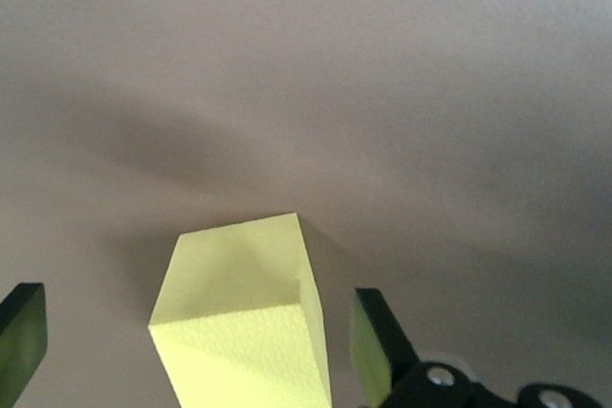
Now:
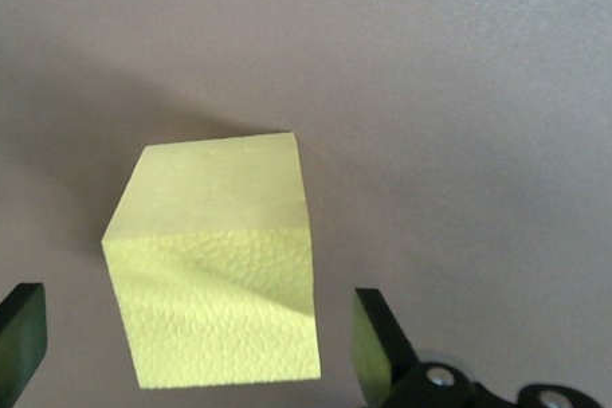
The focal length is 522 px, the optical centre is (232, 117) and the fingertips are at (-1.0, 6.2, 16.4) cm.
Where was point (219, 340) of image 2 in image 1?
[247, 396]
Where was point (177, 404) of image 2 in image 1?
out of view
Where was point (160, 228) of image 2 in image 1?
[190, 313]
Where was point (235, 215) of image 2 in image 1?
[246, 298]
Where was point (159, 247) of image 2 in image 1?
[189, 329]
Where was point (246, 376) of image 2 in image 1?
out of view
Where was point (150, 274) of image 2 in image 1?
[186, 350]
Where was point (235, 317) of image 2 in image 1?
[256, 377]
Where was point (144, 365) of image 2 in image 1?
out of view
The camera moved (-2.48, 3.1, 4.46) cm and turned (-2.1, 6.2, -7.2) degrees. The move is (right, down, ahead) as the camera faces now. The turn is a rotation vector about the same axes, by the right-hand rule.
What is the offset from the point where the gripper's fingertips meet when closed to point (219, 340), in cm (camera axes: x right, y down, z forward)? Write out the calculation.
Match in image 1: (247, 396)
Lens distortion: small
With the camera's turn undone = (247, 396) rotated by (2.1, -6.2, 7.2) degrees = (157, 370)
Parallax in x = 157 - 219 = -62 px
Pixels from centre = 157 - 232 = -75 px
Depth = (focal length * move right - pixels from centre * move ahead) / parallax = (522 * (-2.48) - (-75) * 4.46) / (-62) = (-1294.56 - (-334.5)) / (-62) = -960.06 / (-62) = 15.5 cm
Right of the camera = (x - centre x) * depth / focal length = (219 - 232) * 15.5 / 522 = -0.4 cm
Down from the camera = (y - centre y) * depth / focal length = (340 - 117) * 15.5 / 522 = 6.6 cm
From the fingertips = (right, down, depth) - fingertips = (-0.4, 6.6, 15.5) - (-1.0, 6.2, 16.4) = (0.6, 0.4, -0.9) cm
Between the fingers? yes
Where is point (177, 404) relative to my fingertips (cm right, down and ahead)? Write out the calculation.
Match in image 1: out of view, so can't triangulate
Depth ≈ 25.8 cm
Right of the camera ≈ -2.7 cm
Down from the camera ≈ 14.4 cm
From the fingertips = (right, down, depth) - fingertips = (-2.7, 14.4, 25.8) - (-1.0, 6.2, 16.4) = (-1.7, 8.2, 9.4) cm
Between the fingers? no
